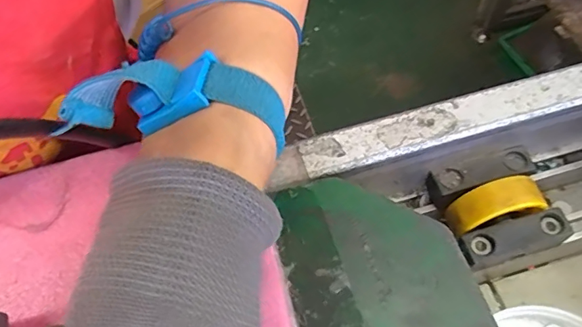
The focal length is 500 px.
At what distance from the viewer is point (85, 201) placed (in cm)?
22.2

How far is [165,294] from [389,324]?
10.3cm

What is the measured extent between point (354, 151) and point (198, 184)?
4.45 inches

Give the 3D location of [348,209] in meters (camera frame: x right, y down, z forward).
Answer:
(0.025, 0.020, 0.216)

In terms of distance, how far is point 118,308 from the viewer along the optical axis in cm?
11.8

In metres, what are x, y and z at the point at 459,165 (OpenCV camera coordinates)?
(0.088, 0.001, 0.256)

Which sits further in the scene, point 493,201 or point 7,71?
point 493,201

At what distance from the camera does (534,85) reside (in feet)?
0.80

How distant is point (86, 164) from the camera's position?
0.736ft

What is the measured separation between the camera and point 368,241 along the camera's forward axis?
20.7 cm

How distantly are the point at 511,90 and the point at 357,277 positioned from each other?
0.12 metres

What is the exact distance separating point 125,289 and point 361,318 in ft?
0.34

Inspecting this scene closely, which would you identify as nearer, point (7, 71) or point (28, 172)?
point (7, 71)

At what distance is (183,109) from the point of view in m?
0.17

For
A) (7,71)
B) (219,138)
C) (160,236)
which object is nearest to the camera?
(160,236)

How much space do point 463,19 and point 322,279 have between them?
121.0 centimetres

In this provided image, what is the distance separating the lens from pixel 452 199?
25.0 cm

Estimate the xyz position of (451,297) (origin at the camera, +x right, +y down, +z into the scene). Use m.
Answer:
(0.063, 0.052, 0.193)

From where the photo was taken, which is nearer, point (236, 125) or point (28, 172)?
point (236, 125)

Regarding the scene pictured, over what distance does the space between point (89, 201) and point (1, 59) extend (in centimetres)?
7.1

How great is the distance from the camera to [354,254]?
20.6 cm

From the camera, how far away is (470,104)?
243 millimetres

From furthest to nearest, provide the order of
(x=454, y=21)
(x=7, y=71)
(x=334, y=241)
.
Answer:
(x=454, y=21) → (x=334, y=241) → (x=7, y=71)
